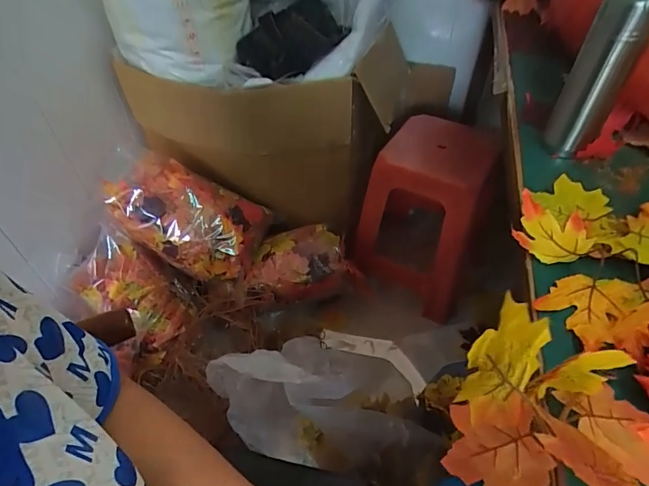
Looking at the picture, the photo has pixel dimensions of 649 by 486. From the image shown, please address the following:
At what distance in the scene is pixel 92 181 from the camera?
1.074m

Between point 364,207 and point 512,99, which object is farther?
point 364,207

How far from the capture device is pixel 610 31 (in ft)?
1.620

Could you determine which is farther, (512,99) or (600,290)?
(512,99)

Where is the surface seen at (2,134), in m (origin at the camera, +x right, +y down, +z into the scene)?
(-0.870, -0.291, 1.051)

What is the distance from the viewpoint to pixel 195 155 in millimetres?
1146

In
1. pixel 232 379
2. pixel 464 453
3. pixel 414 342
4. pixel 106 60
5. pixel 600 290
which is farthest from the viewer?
pixel 414 342

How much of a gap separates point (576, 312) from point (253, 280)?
881 millimetres

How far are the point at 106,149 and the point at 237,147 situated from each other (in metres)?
0.344

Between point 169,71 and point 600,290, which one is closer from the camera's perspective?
point 600,290

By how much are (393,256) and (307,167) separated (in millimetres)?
382

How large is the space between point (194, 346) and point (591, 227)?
3.084 feet

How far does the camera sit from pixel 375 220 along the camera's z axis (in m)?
1.210

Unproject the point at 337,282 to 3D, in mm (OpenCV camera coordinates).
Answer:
(35, 116, 1153)

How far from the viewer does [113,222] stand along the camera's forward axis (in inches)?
41.78

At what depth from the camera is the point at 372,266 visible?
4.226ft

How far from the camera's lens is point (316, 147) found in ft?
3.657

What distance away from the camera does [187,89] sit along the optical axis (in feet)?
3.247

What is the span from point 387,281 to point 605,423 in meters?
0.989

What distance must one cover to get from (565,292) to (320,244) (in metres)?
0.764

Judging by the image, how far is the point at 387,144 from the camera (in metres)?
1.105

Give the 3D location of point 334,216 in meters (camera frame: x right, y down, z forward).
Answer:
(0.030, -0.084, 1.300)

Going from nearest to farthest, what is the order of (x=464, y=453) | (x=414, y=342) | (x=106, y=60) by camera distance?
(x=464, y=453)
(x=106, y=60)
(x=414, y=342)
